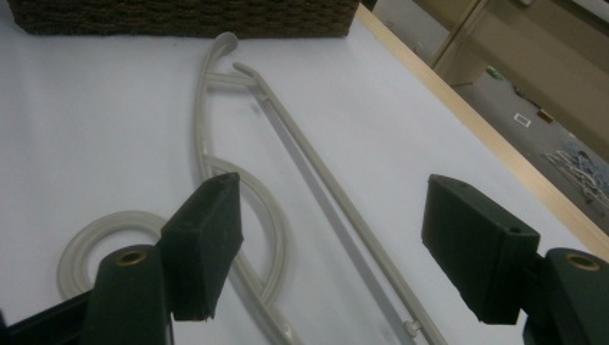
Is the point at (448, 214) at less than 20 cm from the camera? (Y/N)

Y

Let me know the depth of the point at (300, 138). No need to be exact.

29 cm

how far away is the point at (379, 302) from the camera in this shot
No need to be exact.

22 cm

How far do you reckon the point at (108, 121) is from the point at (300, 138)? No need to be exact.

16 cm

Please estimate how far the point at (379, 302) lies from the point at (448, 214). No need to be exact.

16 cm

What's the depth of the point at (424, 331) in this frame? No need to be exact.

20 cm

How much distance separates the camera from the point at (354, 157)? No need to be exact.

31 cm

